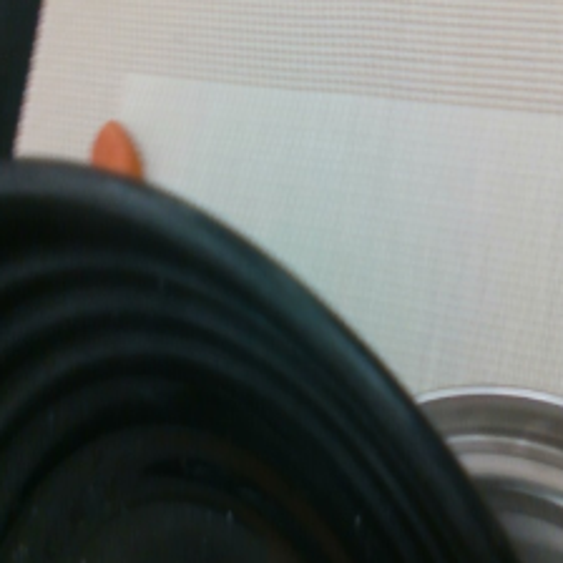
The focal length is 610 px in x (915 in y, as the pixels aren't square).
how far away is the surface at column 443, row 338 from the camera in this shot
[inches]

7.1 inches

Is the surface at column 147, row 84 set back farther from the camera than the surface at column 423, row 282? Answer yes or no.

Yes

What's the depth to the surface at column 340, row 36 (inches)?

8.0 inches

